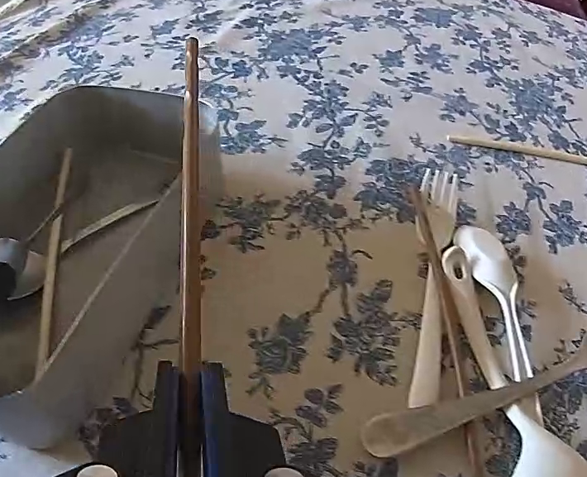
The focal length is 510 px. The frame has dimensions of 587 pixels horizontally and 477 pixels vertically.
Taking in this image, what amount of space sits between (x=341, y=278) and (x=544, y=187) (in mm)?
178

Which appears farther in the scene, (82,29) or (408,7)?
(408,7)

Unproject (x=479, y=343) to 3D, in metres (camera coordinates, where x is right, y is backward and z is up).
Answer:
(0.097, -0.246, -0.052)

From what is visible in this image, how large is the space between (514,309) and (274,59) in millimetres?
304

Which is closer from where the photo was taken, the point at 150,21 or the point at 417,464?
the point at 417,464

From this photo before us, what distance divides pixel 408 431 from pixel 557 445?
0.230 feet

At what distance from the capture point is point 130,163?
1.081 feet

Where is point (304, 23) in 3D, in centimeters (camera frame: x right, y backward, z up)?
(1.9, -49.6, 22.1)

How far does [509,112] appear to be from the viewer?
1.300 feet

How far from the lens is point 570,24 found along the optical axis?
22.19 inches

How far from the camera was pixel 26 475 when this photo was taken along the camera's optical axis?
0.188 m

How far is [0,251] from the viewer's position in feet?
0.782

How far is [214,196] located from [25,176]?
0.123m

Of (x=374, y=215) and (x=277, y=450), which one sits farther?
(x=374, y=215)

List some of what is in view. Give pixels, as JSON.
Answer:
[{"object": "brown chopstick", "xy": [190, 209]}]

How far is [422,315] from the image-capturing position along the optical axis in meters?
0.254

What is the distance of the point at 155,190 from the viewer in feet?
1.025

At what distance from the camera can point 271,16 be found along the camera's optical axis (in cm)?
50.9
